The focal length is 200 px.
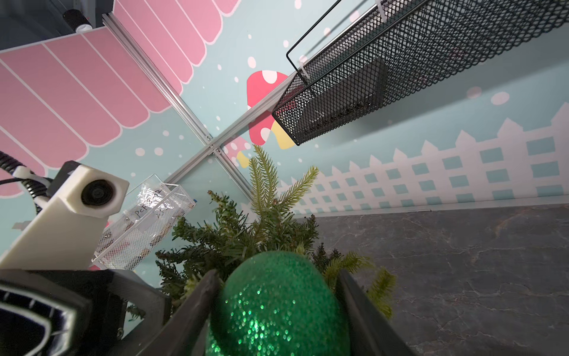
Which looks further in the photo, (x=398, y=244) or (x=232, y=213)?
(x=398, y=244)

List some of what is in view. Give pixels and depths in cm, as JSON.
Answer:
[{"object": "glittery green ornament", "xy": [277, 307], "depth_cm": 6.7}]

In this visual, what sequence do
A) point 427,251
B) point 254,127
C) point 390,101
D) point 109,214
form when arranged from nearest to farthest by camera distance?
point 109,214 < point 390,101 < point 427,251 < point 254,127

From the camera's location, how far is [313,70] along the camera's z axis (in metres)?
0.431

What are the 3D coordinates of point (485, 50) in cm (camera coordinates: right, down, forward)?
(20.5, -11.4, 19.8)

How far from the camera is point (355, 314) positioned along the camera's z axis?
6.4 centimetres

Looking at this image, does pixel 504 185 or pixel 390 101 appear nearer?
pixel 390 101

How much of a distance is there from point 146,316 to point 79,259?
0.084 metres

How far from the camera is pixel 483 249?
36.4 cm

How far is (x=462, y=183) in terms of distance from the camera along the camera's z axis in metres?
0.450

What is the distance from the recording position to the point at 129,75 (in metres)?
0.707

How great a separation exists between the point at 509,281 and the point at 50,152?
1050mm

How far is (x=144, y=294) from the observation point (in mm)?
145

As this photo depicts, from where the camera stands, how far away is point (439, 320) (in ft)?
1.084

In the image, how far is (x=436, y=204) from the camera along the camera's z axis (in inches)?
20.06

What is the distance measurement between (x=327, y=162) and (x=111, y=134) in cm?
70.2

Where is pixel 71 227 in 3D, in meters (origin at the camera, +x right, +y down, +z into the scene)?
(-0.167, 0.040, 0.159)

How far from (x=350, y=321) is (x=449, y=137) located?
489 millimetres
